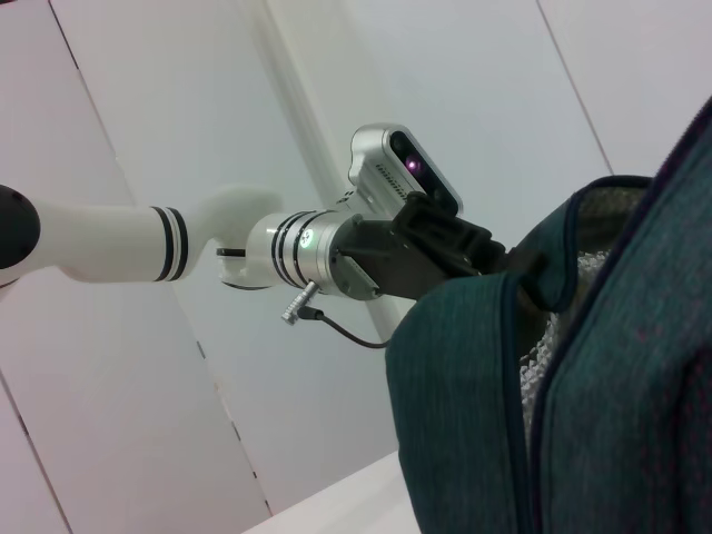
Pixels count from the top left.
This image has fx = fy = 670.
Operator: depth from camera for the point at (146, 514)
Robot: 1.34 meters
Operator: How far off is the point at (114, 308) from whoever took this picture?
Robot: 1.39 meters
Operator: Looking at this photo, what's the depth of the point at (114, 462)?
Robot: 1.34 meters
Operator: Please compute the straight-line distance between the point at (114, 462) and the point at (138, 116).
Robot: 0.69 meters
